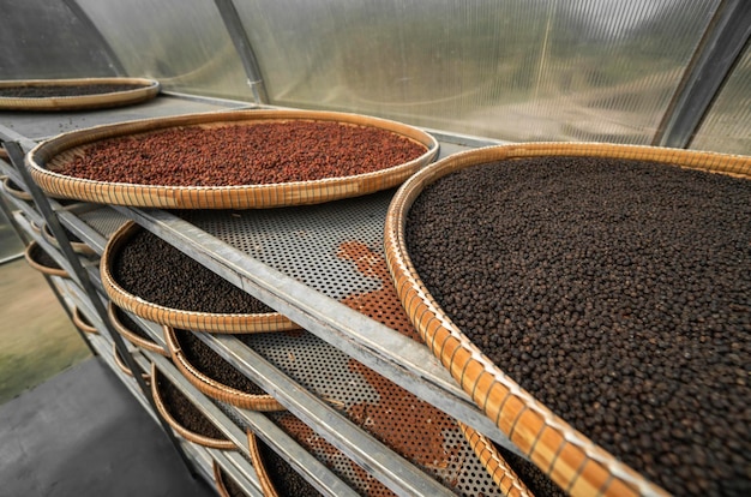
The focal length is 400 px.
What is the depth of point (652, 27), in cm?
81.8
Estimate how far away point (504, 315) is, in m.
0.483
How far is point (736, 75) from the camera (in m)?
0.774
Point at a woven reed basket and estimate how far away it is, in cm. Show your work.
Location: (218, 193)
Edges: (31, 172), (434, 154)
Size in the image = sqrt((434 - 31)^2 + (172 - 154)^2) = 403 px
Physical size ≈ 73.0 cm
Distance = focal length * physical size / size in the image = 400 * 73.0 / 403 = 72.5 cm
